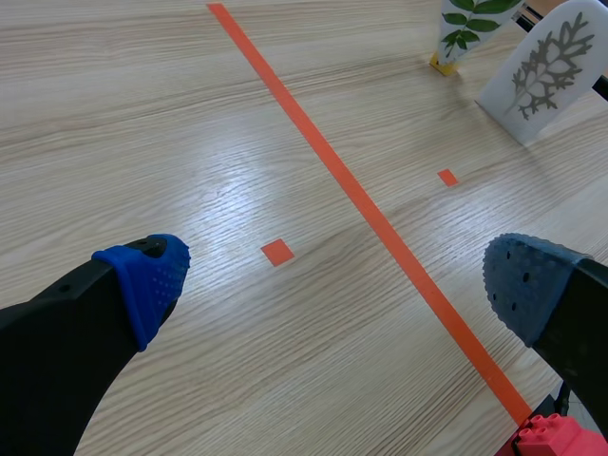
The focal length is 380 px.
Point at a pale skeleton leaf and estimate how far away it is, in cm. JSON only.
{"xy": [546, 66], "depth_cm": 40.8}
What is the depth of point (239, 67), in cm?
40.1
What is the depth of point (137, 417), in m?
0.225
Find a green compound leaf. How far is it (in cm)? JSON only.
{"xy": [467, 17], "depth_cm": 41.3}
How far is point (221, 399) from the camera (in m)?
0.241
